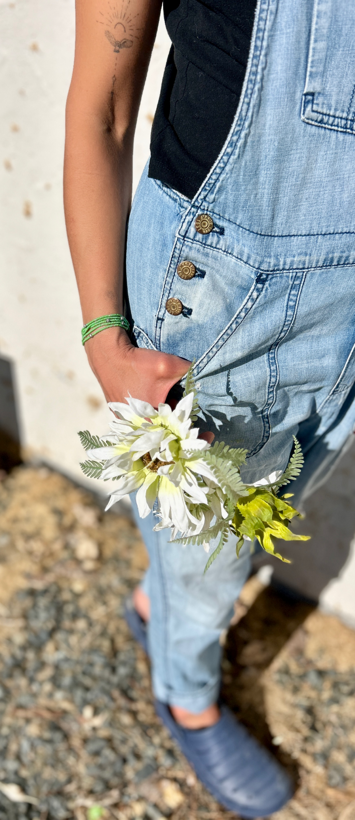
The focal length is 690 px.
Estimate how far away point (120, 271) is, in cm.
78.5
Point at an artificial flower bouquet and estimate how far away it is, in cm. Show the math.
Location: (189, 476)
Edge pixels: (85, 430), (305, 539)
Apparent size = sqrt((305 - 85)**2 + (539 - 430)**2) = 246 px
True size ~ 25.0 cm
Distance from the camera = focal length * true size / apparent size = 690 * 25.0 / 246 = 70.1 cm
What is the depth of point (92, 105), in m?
0.741
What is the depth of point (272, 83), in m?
0.614
